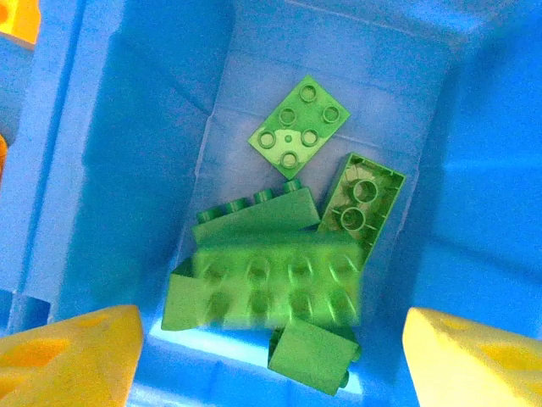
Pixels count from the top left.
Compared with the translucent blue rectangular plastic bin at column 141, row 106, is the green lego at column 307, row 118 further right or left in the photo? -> right
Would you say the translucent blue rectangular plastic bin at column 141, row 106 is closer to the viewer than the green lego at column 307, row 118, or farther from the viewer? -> closer
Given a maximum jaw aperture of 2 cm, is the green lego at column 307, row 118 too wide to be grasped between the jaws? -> yes
